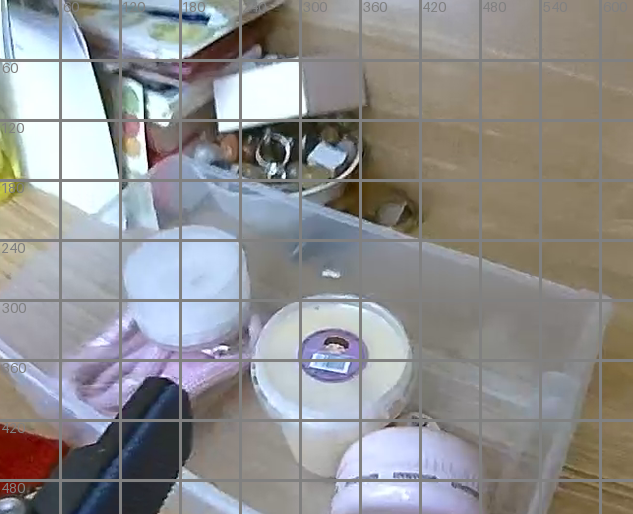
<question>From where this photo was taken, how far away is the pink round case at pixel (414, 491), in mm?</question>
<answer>200 mm</answer>
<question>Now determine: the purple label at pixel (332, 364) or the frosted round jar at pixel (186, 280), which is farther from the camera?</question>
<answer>The frosted round jar</answer>
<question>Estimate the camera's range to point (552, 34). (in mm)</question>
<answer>304 mm</answer>
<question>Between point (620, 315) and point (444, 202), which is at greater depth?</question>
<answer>Point (444, 202)</answer>
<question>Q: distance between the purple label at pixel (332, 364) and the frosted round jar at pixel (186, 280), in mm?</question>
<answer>94 mm</answer>
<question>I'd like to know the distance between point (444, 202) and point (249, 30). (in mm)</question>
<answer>181 mm</answer>
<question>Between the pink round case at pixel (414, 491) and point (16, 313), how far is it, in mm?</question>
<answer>206 mm</answer>
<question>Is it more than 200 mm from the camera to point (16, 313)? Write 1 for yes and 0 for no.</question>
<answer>1</answer>
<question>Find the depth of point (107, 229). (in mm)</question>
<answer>320 mm</answer>
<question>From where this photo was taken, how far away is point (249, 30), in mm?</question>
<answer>385 mm</answer>
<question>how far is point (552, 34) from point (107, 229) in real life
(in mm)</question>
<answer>272 mm</answer>
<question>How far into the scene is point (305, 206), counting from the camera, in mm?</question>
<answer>312 mm</answer>
